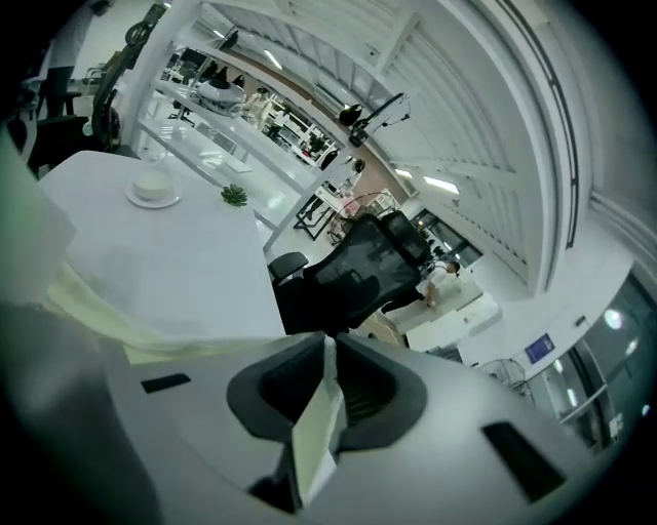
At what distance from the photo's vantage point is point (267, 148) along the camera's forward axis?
0.99 meters

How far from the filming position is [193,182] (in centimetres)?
34.9

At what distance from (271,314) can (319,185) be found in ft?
2.85

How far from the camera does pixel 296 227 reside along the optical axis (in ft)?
8.79

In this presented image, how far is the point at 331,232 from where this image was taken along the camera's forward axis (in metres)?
3.70

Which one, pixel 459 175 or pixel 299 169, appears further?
pixel 459 175

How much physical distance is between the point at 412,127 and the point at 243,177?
3.14m

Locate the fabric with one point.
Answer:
(316,425)

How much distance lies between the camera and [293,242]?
2.36 meters

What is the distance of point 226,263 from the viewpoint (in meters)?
0.31

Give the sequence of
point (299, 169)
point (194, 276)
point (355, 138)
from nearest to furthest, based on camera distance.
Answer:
point (194, 276) → point (355, 138) → point (299, 169)

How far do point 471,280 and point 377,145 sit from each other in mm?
4890

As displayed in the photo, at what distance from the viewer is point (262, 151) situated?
0.87 metres

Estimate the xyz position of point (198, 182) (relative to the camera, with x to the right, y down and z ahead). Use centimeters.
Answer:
(-40.9, -24.1, 36.7)

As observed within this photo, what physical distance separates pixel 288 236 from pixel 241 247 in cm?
209.4

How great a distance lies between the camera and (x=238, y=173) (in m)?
1.21

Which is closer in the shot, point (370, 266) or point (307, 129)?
point (370, 266)

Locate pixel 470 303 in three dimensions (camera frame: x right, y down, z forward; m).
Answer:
(2.354, 0.735, 2.015)
